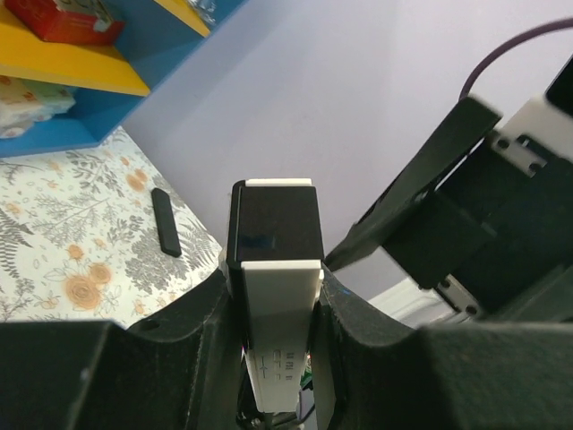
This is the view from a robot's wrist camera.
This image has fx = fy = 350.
From the camera's viewpoint, the farther of the point at (114,306) and the point at (287,234) is the point at (114,306).
The point at (204,311) has a depth from the camera of 3.3 in.
With the point at (474,270) set to zero depth, the point at (306,125) sits at 21.1 in.
Going straight from the point at (474,270) to the point at (534,272) covers 1.1 in.
The depth at the point at (132,287) is 18.5 in.
The z-distance from the camera to the point at (534,272) is 7.1 in.
Measured in 3D, the distance from the point at (306,125) to the point at (204,311) is 27.1 in.
Between the point at (287,234) and the point at (114,306), the distance is 16.1 in.
